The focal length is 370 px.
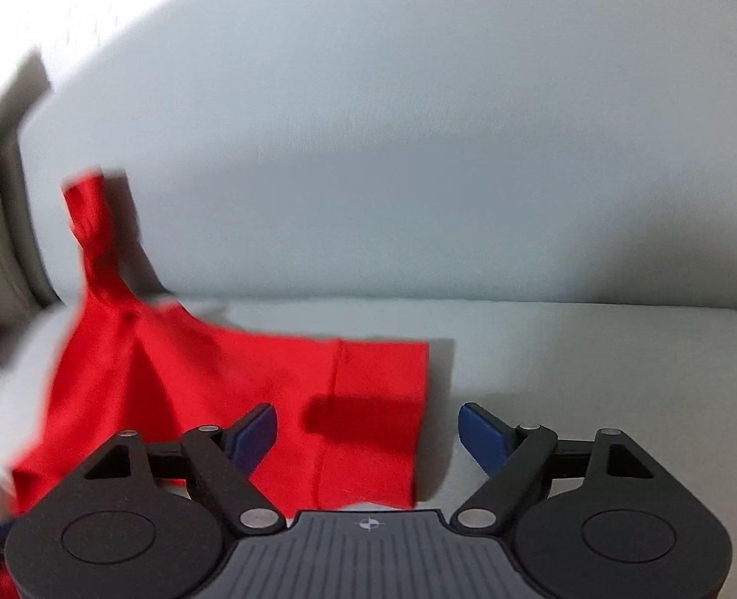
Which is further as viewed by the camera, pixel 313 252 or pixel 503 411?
pixel 313 252

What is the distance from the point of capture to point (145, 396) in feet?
0.697

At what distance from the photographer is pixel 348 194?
223mm

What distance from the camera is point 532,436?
8.4 centimetres

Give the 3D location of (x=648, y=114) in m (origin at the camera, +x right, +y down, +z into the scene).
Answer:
(0.156, -0.106, 0.144)

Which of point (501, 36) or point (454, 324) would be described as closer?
point (501, 36)

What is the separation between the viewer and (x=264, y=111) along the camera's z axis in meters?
0.212

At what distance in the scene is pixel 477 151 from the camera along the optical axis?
0.188 m

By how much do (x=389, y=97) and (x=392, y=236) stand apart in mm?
85

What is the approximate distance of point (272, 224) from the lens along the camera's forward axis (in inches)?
9.76

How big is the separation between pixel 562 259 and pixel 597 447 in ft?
0.498

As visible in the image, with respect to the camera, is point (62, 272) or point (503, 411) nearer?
point (503, 411)

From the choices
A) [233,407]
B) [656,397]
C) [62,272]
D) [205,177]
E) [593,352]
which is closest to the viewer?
[656,397]

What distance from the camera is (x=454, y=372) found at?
7.62 inches

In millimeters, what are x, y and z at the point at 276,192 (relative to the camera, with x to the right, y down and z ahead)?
(-61, -72, 236)

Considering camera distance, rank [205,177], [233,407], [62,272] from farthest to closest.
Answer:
[62,272]
[205,177]
[233,407]

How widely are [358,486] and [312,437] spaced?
0.037m

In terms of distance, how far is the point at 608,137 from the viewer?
0.160 meters

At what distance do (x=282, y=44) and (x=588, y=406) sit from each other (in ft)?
0.886

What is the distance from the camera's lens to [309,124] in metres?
0.208

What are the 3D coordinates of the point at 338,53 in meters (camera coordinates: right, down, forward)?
(-0.018, -0.145, 0.183)

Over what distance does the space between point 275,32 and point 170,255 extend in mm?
202
